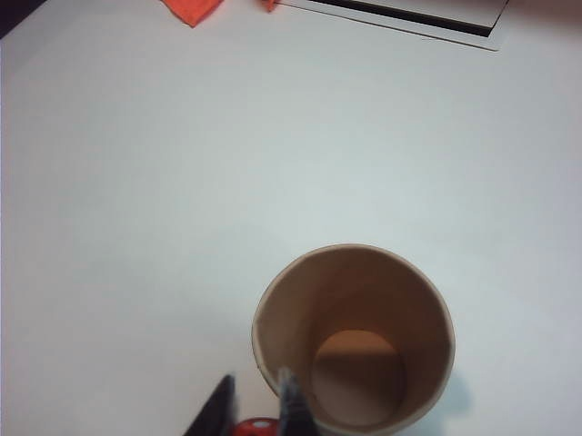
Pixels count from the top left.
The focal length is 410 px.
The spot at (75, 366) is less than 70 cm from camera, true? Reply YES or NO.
YES.
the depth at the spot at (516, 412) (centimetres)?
21.9 cm.
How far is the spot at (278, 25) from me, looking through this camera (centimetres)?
43.2 cm.
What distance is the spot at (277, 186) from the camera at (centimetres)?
32.2 cm.
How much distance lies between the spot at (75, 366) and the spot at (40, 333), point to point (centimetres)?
4.0 cm.
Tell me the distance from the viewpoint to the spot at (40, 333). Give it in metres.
0.286 m.
